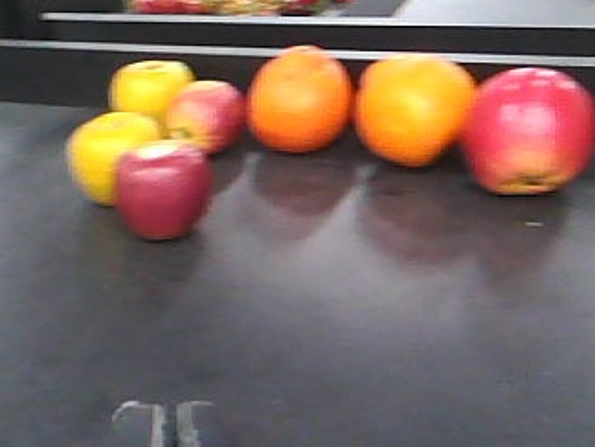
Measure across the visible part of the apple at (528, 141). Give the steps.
True size ≈ 9.6 cm
Edges: (528, 68), (528, 194)
Size in pixels = 194 - 68 = 126 px
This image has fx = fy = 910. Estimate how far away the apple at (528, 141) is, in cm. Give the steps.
Depth = focal length × true size / size in pixels = 910 × 9.6 / 126 = 69.3 cm
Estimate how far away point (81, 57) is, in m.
1.025
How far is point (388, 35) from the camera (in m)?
0.946
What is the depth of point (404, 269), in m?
0.650
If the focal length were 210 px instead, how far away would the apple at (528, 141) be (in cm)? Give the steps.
Depth = focal length × true size / size in pixels = 210 × 9.6 / 126 = 16.0 cm
